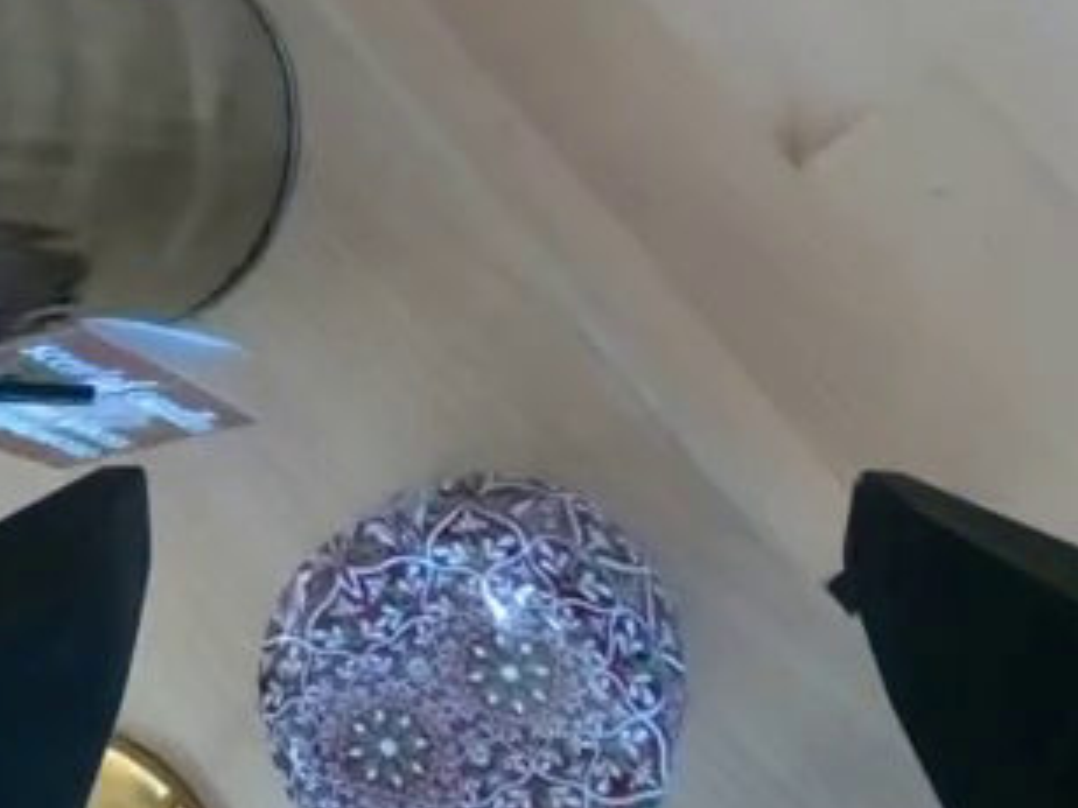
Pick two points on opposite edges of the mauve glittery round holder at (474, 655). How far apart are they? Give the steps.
Real size ~ 6.2 cm
Opposite edges: (260, 697), (680, 697)
Size in pixels = 680 - 260 = 420 px
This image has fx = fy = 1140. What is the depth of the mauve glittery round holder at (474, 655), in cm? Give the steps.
Depth = focal length * real size / size in pixels = 1140 * 6.2 / 420 = 16.8 cm
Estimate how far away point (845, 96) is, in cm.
31.1
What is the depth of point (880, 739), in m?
0.182
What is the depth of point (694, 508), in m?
0.189
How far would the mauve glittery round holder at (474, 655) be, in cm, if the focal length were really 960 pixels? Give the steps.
Depth = focal length * real size / size in pixels = 960 * 6.2 / 420 = 14.2 cm
